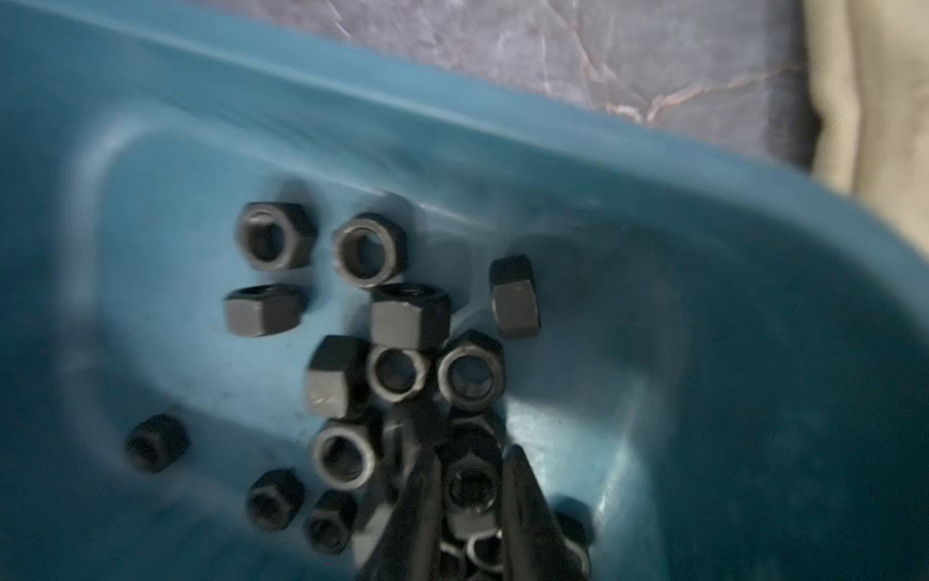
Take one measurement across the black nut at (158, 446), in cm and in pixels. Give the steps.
Actual size ≈ 1.9 cm
Edge pixels: (141, 422), (171, 463)
Size in the image = sqrt((171 - 141)^2 + (463 - 422)^2) = 51 px
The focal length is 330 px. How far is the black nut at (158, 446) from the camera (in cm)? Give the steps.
Depth = focal length * actual size / size in the image = 330 * 1.9 / 51 = 12.3 cm
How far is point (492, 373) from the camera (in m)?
0.10
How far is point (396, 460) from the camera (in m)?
0.10
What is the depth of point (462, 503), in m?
0.09
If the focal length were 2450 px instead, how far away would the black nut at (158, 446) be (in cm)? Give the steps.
Depth = focal length * actual size / size in the image = 2450 * 1.9 / 51 = 91.3 cm
